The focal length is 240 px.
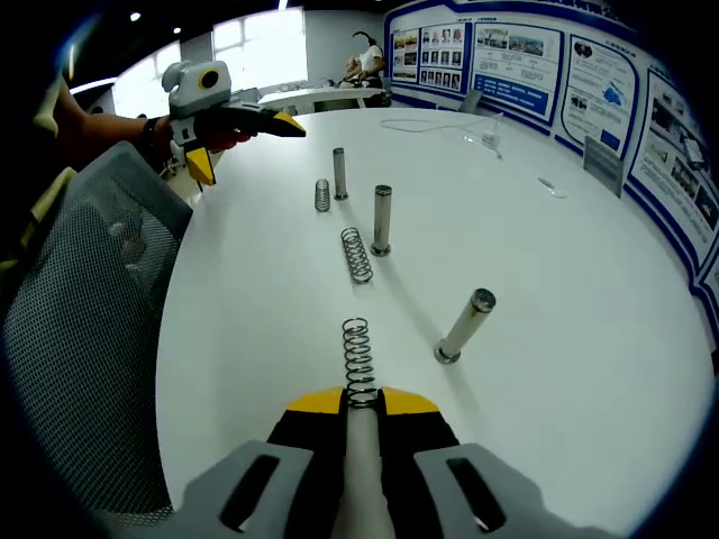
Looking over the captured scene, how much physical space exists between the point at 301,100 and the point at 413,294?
2.24m

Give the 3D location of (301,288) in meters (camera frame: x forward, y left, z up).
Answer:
(0.171, 0.046, -0.007)

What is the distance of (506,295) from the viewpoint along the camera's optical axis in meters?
0.16

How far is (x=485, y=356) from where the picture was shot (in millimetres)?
133

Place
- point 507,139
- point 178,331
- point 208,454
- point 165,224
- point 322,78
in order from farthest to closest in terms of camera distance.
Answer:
point 322,78 > point 507,139 > point 165,224 > point 178,331 > point 208,454

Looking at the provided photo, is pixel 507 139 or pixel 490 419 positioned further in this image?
pixel 507 139

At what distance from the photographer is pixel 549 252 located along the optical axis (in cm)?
20.1

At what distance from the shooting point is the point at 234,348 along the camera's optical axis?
5.37 inches

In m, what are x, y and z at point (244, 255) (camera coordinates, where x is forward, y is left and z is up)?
(0.195, 0.108, 0.021)

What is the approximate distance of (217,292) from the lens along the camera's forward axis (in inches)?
6.56

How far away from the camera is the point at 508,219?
0.24 m

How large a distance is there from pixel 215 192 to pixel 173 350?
0.26 metres

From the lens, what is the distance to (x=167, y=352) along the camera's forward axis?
0.13 meters

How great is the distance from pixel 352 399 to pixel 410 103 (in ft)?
14.34

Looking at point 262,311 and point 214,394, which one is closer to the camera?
point 214,394

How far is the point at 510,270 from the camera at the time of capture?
182 millimetres

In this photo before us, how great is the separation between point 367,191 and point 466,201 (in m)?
0.12

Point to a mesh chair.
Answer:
[78,282]
